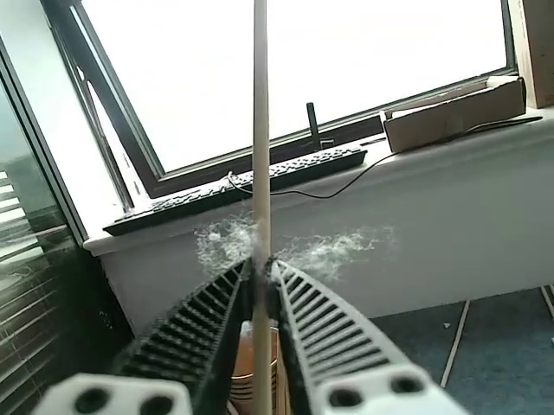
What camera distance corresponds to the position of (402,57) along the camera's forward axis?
79.7cm

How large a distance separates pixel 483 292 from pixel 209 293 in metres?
0.67

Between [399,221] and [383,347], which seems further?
[399,221]

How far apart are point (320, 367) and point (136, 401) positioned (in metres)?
0.04

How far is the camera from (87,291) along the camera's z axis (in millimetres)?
740

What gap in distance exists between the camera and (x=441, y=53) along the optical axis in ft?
2.58

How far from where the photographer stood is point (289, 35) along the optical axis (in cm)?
79.6

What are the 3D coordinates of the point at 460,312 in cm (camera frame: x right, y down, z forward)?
(29.7, 17.0, 61.6)

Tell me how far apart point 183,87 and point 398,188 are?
50.5 centimetres

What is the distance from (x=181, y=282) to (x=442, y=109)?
1.789 feet

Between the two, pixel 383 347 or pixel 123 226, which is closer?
pixel 383 347

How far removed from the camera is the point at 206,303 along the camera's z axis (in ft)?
0.36

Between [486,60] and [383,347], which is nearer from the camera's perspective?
[383,347]

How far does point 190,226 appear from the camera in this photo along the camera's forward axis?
0.71 m

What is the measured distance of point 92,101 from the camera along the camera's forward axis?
2.770ft

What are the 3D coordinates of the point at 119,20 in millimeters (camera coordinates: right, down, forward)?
(-306, -375, 810)

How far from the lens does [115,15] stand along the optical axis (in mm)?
808

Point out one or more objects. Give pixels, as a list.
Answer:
- paper cups [243, 358]
- upright chopstick [260, 130]
